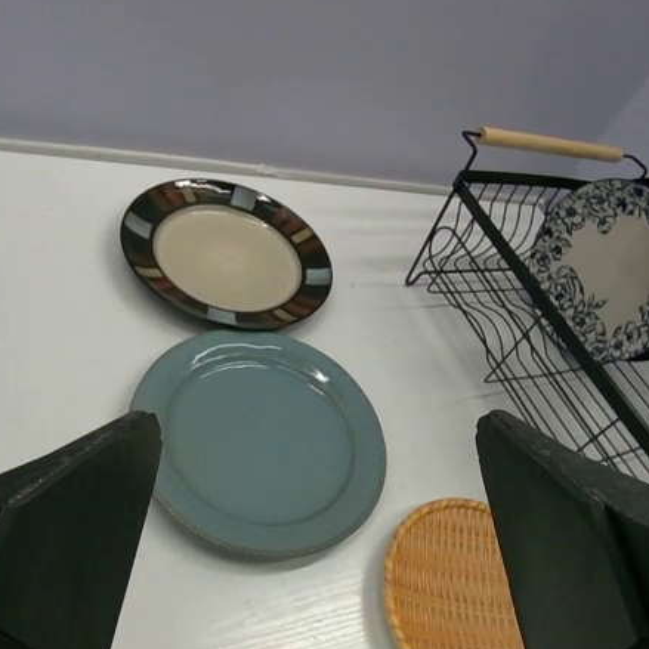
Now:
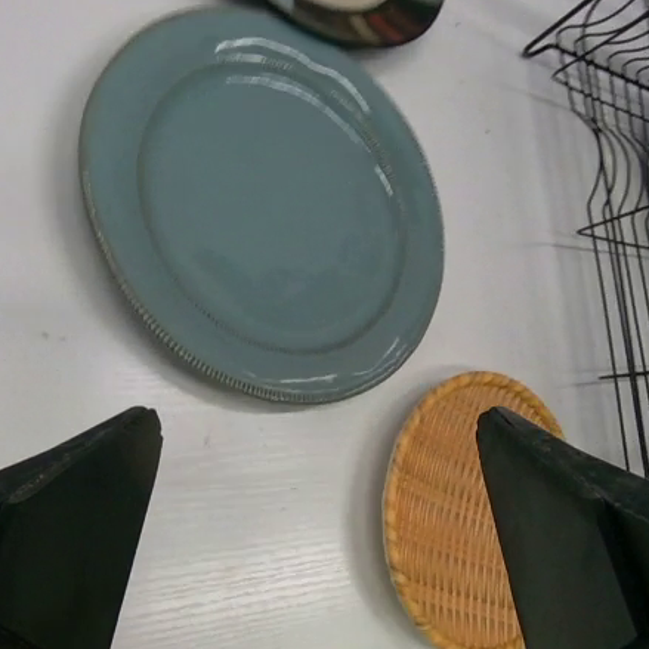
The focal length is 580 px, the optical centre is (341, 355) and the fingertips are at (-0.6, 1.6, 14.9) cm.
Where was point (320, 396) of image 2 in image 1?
[319, 545]
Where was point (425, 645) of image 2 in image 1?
out of view
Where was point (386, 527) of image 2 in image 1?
[394, 629]
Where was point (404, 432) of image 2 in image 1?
[387, 557]
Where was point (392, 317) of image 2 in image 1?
[357, 481]
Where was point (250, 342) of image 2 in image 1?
[261, 524]
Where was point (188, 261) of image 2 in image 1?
[209, 489]
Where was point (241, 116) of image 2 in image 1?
[220, 391]
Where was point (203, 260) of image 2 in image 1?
[219, 486]
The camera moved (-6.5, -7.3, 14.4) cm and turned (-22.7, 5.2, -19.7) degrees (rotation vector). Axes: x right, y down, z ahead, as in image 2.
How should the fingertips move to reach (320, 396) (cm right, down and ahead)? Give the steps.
Same point in image 1: (319, 545)
Lens distortion: small
Without the rotation = (319, 545) rotated by (22.7, -5.2, 19.7) degrees = (246, 287)
Shift in y = 287 - 396 = -109 px
Pixels from centre = 287 - 355 = -68 px
Depth = (focal length × move down - pixels from centre × move ahead) / shift = (580 × (-7.3) - (-68) × 14.4) / (-109) = (-4234 - (-979.2)) / (-109) = -3254.8 / (-109) = 29.9 cm
Right of the camera = (x - centre x) × depth / focal length = (320 - 341) × 29.9 / 580 = -1.1 cm
Down from the camera = (y - centre y) × depth / focal length = (396 - 355) × 29.9 / 580 = 2.1 cm
Offset = (right, down, depth) - fingertips = (-1.1, 2.1, 29.9) - (-0.6, 1.6, 14.9) = (-0.5, 0.5, 15.0) cm
Between the fingers? no
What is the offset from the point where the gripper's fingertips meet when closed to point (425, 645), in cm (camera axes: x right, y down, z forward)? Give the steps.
Same point in image 1: out of view, so can't triangulate
Depth ≈ 34.0 cm
Right of the camera = (x - centre x) × depth / focal length = (425 - 341) × 34.0 / 580 = 4.9 cm
Down from the camera = (y - centre y) × depth / focal length = (645 - 355) × 34.0 / 580 = 17.0 cm
Offset = (right, down, depth) - fingertips = (4.9, 17.0, 34.0) - (-0.6, 1.6, 14.9) = (5.5, 15.4, 19.1) cm
Between the fingers? no
